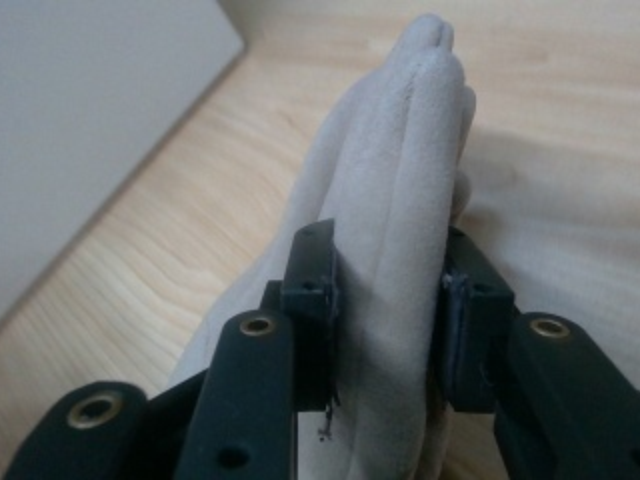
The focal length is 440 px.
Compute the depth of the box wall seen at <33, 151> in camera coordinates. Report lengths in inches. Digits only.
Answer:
9.2
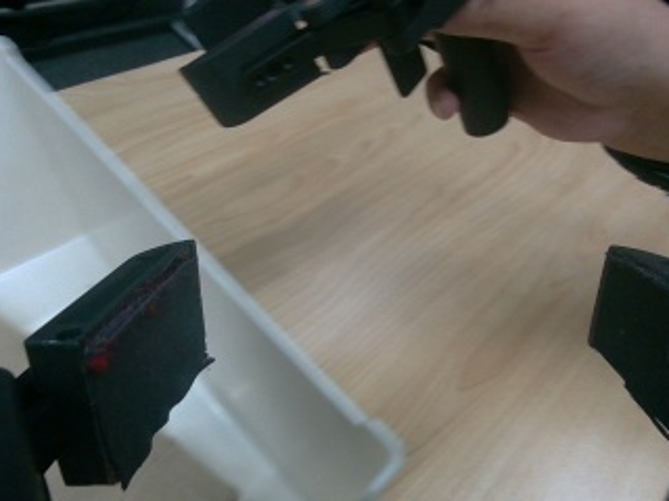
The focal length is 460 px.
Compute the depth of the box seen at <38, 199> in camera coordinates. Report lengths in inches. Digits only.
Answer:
12.1
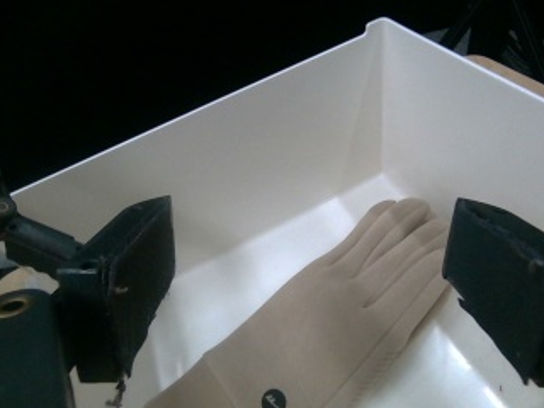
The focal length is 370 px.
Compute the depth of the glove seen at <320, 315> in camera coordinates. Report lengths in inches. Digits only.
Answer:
9.4
